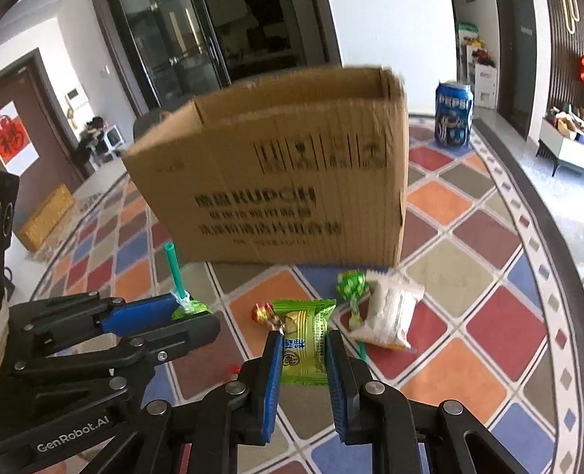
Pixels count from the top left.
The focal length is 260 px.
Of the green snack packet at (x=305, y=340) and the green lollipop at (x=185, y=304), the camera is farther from the green lollipop.
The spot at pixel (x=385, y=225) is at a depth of 183mm.
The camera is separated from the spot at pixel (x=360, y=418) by 60mm.
